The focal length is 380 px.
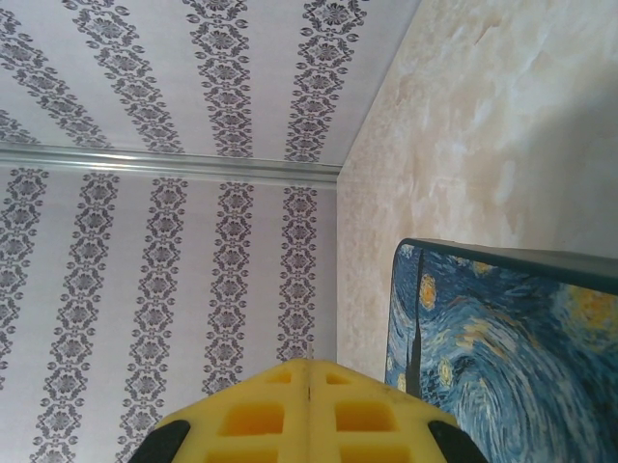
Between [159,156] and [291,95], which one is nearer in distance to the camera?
[291,95]

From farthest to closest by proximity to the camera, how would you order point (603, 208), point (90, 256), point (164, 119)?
point (90, 256), point (164, 119), point (603, 208)

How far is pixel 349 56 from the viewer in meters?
0.487

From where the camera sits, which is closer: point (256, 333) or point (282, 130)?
point (282, 130)

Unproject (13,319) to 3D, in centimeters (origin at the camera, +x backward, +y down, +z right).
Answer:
(-67.6, 15.2, -53.3)

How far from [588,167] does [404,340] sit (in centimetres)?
10.6

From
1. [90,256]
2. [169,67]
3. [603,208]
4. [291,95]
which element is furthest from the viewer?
[90,256]

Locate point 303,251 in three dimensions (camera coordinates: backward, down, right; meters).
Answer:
(-0.776, 0.032, -0.011)

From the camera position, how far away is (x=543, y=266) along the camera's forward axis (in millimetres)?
78

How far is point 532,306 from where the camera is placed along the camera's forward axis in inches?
3.16

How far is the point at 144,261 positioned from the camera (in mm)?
731

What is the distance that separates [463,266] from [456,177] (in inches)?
7.14

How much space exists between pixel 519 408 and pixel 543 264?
0.033 m

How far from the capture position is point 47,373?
661 mm

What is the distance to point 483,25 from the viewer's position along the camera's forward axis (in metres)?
0.245

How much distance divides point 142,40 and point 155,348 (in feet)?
1.670

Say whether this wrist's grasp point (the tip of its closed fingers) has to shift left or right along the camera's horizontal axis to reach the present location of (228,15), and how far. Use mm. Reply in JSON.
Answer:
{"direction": "left", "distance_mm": 93}

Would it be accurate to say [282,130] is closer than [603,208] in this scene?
No

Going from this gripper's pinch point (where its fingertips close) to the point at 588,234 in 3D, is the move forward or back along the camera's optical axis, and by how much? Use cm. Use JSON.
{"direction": "forward", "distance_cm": 6.3}

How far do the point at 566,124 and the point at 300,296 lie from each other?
0.619 m

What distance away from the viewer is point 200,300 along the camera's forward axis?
0.726 m

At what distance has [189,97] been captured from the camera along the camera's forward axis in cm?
58.3

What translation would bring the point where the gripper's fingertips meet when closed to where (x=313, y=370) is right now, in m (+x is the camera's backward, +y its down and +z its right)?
(0.010, -0.006, 0.000)

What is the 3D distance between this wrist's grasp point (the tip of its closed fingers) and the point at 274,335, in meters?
0.655

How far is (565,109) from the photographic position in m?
0.172

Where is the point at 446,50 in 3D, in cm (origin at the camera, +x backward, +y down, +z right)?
(-29.6, -14.5, 10.8)
